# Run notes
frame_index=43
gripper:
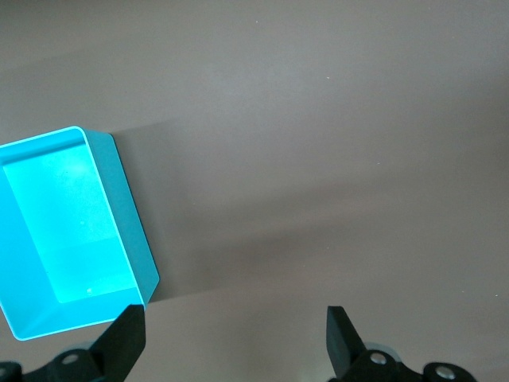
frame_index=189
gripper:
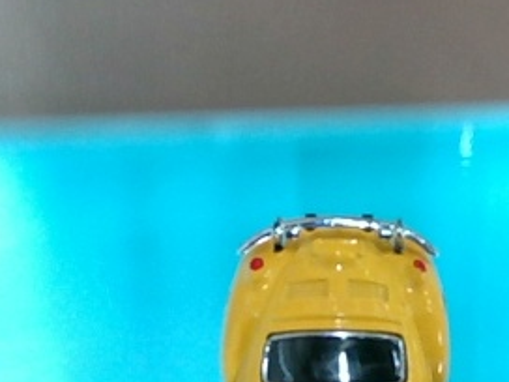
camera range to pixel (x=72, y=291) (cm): 26.0
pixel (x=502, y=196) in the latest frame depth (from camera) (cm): 28.9
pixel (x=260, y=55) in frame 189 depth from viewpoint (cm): 26.3
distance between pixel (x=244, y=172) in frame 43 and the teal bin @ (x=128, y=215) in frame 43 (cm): 21.7
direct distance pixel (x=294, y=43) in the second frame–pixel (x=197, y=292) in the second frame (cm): 9.6
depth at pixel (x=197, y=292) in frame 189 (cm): 26.8
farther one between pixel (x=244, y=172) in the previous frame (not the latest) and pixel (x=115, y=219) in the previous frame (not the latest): pixel (x=244, y=172) in the previous frame (not the latest)
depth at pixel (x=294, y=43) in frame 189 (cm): 26.5
